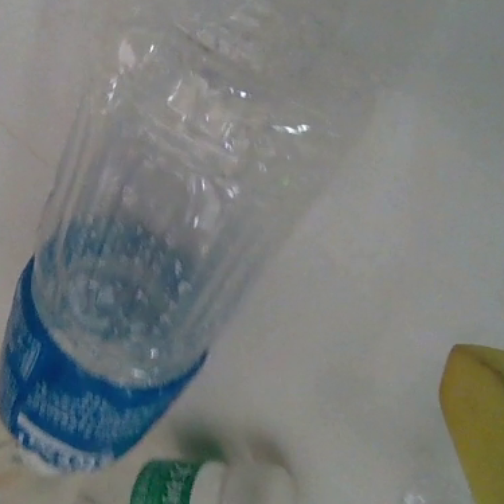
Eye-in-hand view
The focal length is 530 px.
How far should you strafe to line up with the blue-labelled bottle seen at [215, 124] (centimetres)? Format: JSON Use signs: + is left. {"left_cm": -1.0}
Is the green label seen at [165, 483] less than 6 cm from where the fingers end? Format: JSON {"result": false}
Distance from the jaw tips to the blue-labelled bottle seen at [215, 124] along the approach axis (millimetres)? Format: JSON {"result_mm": 86}
